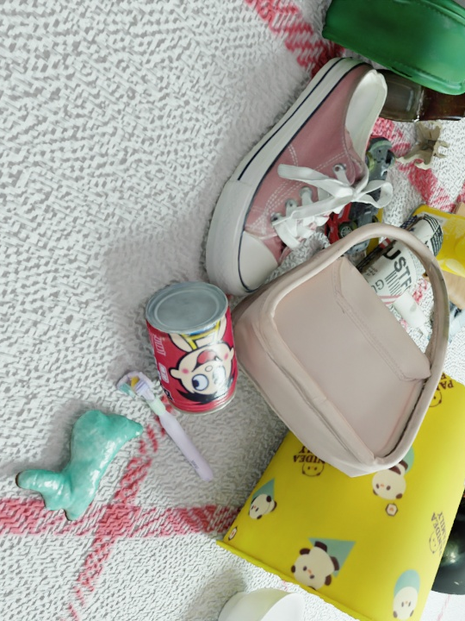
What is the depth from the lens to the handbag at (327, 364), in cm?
74.1
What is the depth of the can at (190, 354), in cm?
64.7
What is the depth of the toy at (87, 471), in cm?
61.4
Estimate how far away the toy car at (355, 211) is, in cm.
78.2
